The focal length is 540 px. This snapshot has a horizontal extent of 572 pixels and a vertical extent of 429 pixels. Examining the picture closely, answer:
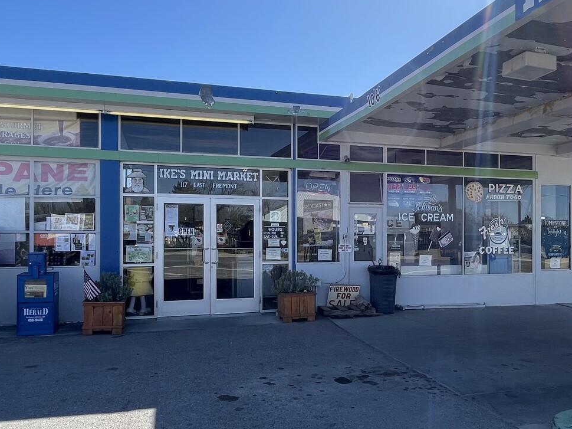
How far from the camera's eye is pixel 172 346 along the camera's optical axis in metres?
8.63

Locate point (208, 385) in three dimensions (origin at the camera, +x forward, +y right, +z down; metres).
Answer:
(6.50, -0.91, 2.04)

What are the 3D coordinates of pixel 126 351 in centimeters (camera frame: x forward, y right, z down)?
(829, -237, 207)

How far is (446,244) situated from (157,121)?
7.08 metres

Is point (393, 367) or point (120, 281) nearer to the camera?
point (393, 367)

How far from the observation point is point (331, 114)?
11438mm

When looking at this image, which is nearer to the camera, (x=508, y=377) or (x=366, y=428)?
(x=366, y=428)

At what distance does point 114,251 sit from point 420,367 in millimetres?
6619

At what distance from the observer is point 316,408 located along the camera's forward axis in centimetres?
563

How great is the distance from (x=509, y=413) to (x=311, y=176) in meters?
7.50

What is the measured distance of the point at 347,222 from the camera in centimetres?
1221

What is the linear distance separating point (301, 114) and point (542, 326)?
6.40 meters

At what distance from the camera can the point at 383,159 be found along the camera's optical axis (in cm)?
1242

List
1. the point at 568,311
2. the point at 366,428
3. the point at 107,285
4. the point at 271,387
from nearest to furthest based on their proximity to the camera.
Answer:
1. the point at 366,428
2. the point at 271,387
3. the point at 107,285
4. the point at 568,311

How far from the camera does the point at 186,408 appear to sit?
570 centimetres

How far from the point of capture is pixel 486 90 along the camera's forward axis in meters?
8.42

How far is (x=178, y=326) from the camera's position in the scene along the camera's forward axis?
1021 cm

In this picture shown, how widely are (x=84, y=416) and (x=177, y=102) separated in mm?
6759

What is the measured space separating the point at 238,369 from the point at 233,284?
449cm

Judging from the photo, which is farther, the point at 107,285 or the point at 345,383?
the point at 107,285

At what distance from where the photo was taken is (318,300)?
1184 cm

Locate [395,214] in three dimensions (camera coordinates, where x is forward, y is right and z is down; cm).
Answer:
(1247, 256, 1)

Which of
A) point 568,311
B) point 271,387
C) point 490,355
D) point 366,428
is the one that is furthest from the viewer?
point 568,311
